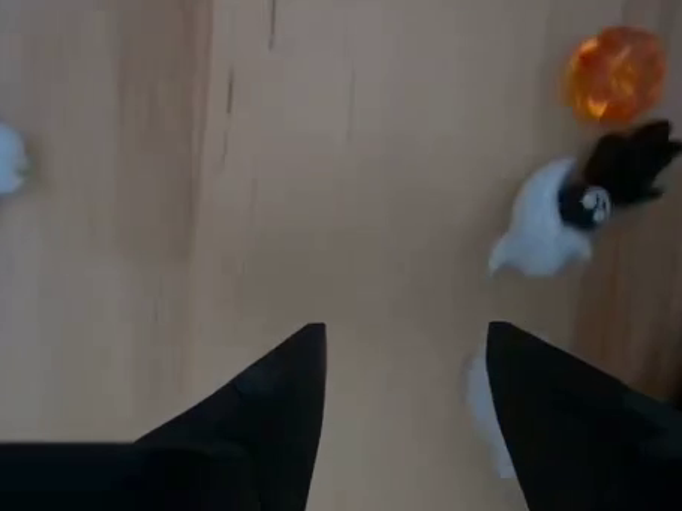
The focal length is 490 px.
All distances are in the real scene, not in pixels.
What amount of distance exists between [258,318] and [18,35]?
0.312 ft

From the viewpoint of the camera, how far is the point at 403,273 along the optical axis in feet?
0.446

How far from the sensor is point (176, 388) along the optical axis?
0.140 meters

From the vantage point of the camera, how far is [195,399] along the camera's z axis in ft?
0.462

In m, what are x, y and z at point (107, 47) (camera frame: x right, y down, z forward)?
(-0.060, -0.053, 0.127)

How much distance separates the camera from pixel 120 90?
0.129 metres

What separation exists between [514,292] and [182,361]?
9.5 centimetres

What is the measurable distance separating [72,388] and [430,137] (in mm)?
122

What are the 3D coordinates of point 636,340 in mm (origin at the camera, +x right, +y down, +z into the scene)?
(85, 25, 138)

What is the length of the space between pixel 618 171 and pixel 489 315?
5.0 centimetres

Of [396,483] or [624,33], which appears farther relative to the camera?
[396,483]

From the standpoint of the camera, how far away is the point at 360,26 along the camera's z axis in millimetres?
127

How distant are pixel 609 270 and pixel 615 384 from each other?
0.071 m

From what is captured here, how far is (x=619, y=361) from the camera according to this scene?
0.139 metres

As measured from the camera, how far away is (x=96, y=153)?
13.1cm

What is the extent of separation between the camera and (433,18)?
12.6 centimetres

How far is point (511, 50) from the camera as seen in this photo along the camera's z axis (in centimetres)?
12.7

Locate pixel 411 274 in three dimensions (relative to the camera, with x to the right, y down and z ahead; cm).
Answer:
(2.0, 0.5, 13.6)

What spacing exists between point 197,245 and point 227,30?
0.056 metres
